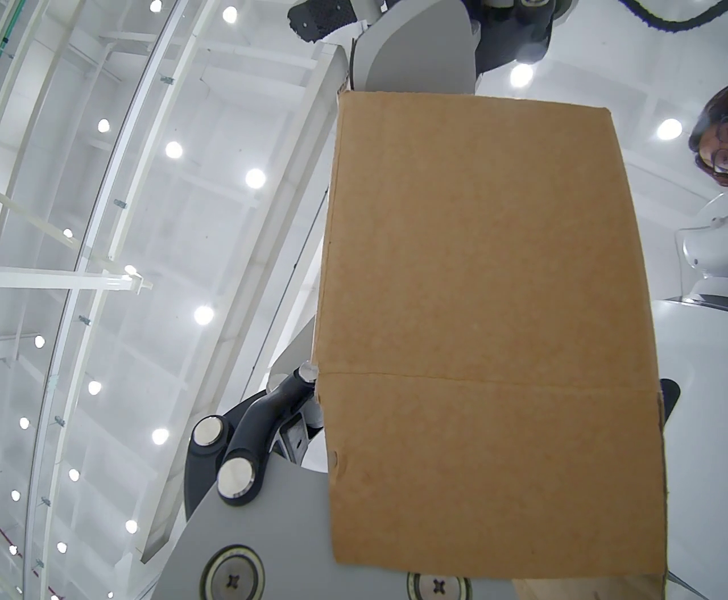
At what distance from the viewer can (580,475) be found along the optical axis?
0.173ft

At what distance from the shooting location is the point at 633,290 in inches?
2.50

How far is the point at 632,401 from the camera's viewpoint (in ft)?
0.182

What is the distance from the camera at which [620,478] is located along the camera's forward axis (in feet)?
0.169

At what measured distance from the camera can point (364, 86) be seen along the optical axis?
10.2cm
